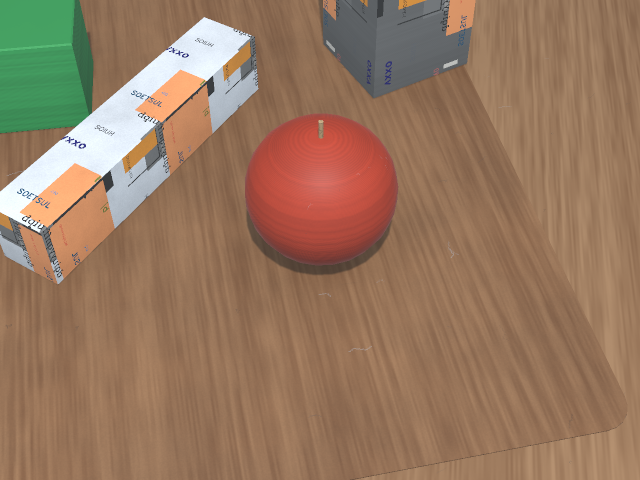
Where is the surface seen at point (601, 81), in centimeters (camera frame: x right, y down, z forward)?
(18.3, -10.3, 62.5)

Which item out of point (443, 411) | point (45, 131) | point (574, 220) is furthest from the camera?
point (45, 131)

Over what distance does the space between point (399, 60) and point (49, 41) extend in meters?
0.210

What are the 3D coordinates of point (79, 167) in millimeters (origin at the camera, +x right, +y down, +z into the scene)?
(-128, -39, 513)

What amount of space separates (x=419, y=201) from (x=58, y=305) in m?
0.208

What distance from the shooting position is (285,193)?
473mm

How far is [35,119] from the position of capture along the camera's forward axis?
1.931 feet

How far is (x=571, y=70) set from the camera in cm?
63.3

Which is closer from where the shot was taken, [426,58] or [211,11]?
[426,58]

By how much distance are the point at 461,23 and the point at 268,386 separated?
27.4cm

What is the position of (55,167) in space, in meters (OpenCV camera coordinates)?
(-0.141, -0.039, 0.513)

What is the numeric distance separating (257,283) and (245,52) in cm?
15.6

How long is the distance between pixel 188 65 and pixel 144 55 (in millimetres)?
87

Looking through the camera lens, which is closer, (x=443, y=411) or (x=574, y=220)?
(x=443, y=411)

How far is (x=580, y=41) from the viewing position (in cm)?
65.3

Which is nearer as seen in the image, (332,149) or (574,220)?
(332,149)

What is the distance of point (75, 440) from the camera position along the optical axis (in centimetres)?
45.2

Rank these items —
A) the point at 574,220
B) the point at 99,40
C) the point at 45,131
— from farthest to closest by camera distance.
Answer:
the point at 99,40, the point at 45,131, the point at 574,220

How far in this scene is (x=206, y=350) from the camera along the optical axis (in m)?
0.486

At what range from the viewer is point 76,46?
1.866 ft

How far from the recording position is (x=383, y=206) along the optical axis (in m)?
0.485

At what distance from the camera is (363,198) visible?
47.5cm

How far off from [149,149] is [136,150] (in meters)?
0.012
